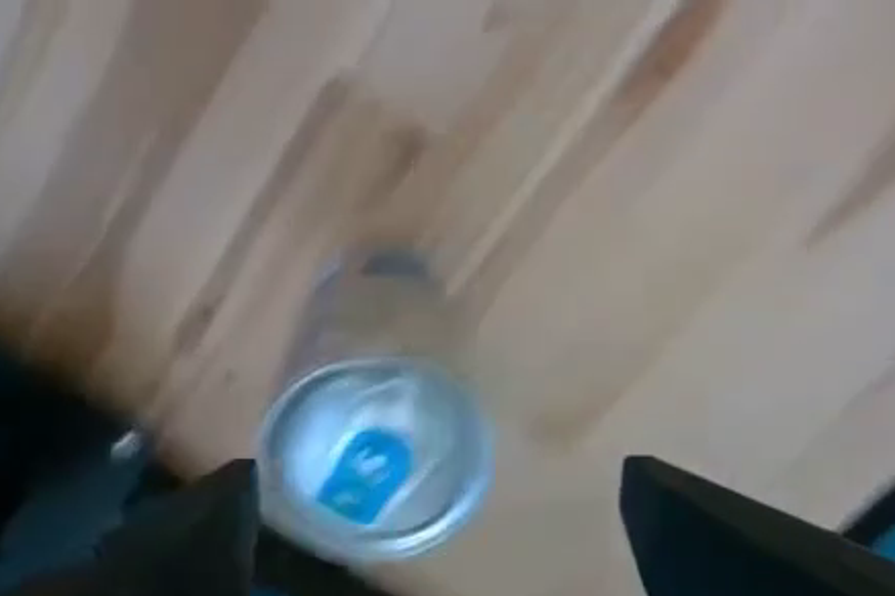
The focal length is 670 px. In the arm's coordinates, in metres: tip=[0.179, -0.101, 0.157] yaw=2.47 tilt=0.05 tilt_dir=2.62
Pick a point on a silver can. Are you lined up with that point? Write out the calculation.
Silver can: at (373, 439)
Where the gripper would land: (423, 404)
Error right in the image ≈ -0.011 m
Error up in the image ≈ -0.009 m
Image right, in the arm's axes = (cos(yaw), sin(yaw)) = (cos(2.47), sin(2.47)) = (-0.783, 0.622)
Image up, in the arm's axes = (-sin(yaw), cos(yaw)) = (-0.622, -0.783)
Move = error right · image right + error up · image up = -0.011 · (-0.783, 0.622) + (-0.009) · (-0.622, -0.783) = (0.014, 0.000) m
Goal = tip + move = (0.179, -0.101) + (0.014, 0.000) = (0.193, -0.101) m
Length of the move = √(0.014² + 0.000²) = 0.014 m
Lined up (within 0.02 m)? 0.014 < 0.02, so yes
